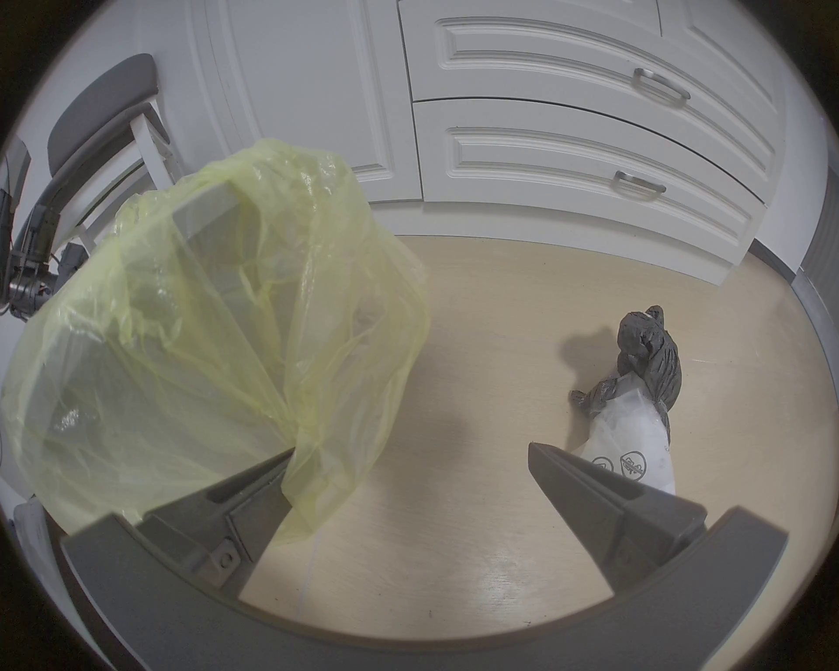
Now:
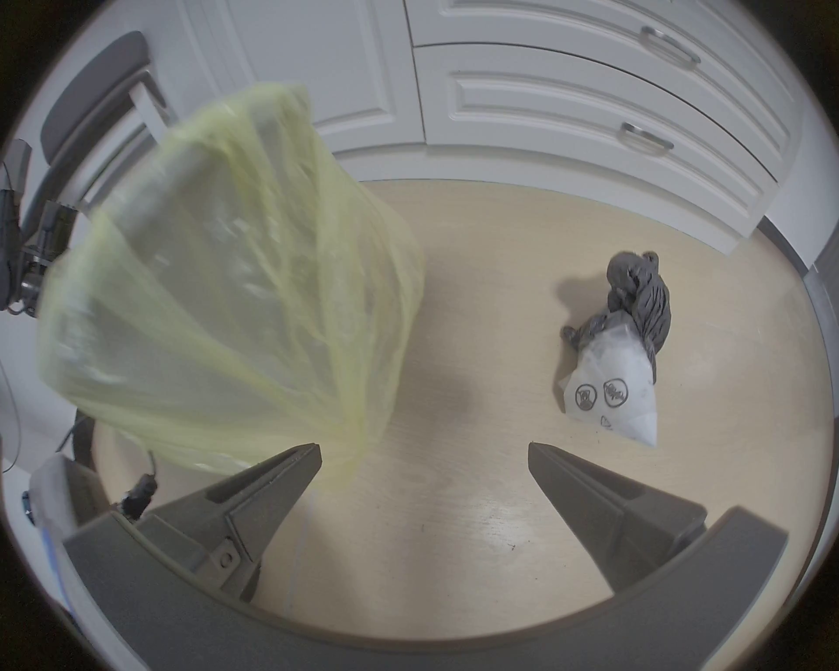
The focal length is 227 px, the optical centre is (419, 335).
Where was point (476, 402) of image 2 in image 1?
[484, 481]
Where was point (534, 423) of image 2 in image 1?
[547, 499]
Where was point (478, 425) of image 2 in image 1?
[487, 506]
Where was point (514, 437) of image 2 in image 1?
[527, 516]
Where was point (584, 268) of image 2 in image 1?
[587, 324]
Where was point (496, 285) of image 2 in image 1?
[499, 350]
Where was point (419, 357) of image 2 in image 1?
[420, 433]
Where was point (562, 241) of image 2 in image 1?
[561, 298]
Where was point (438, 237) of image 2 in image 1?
[436, 298]
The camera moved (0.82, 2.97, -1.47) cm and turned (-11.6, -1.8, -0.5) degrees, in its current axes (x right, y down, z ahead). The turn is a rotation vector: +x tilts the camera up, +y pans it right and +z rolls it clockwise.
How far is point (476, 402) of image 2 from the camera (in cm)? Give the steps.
Match in image 1: (484, 481)
Lens distortion: too large to triangulate
Depth: about 22.7 cm
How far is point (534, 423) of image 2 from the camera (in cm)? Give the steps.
Match in image 1: (547, 499)
Lens distortion: too large to triangulate
Depth: about 20.8 cm
